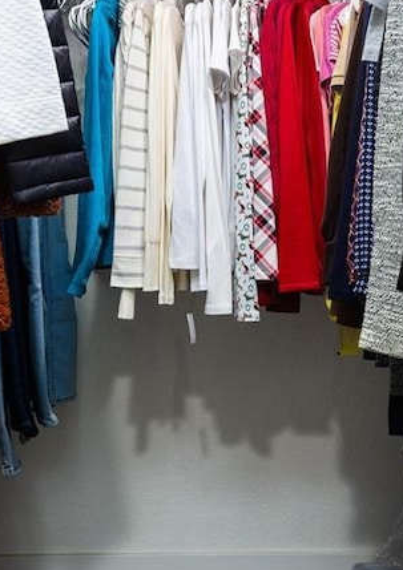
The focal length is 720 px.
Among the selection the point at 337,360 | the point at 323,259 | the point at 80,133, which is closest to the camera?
the point at 80,133

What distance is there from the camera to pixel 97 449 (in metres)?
2.30

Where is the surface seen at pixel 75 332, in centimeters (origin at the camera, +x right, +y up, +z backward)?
(-34, -13, -203)

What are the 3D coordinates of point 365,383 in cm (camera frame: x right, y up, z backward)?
(50, -30, -224)

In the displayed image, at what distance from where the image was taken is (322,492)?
228 centimetres

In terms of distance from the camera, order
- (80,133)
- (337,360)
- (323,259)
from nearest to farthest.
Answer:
(80,133) → (323,259) → (337,360)

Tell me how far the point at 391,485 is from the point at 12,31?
1843 millimetres

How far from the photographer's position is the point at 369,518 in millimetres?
2276

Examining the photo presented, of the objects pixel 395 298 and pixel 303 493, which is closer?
pixel 395 298

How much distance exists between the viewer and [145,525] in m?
2.31

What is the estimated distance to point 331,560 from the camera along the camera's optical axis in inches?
88.7

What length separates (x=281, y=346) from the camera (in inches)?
87.7

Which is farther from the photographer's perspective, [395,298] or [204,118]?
[204,118]

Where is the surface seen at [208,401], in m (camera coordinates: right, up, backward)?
(0.02, -0.35, -2.26)

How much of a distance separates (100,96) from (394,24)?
0.88 metres

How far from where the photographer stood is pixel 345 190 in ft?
4.35

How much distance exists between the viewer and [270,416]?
2261 millimetres

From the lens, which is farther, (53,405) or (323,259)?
(53,405)

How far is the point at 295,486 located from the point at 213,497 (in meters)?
0.26

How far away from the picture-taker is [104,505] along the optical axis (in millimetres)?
2311

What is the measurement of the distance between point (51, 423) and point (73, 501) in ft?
1.85

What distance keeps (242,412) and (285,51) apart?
3.69 feet

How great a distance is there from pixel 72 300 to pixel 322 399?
82 centimetres
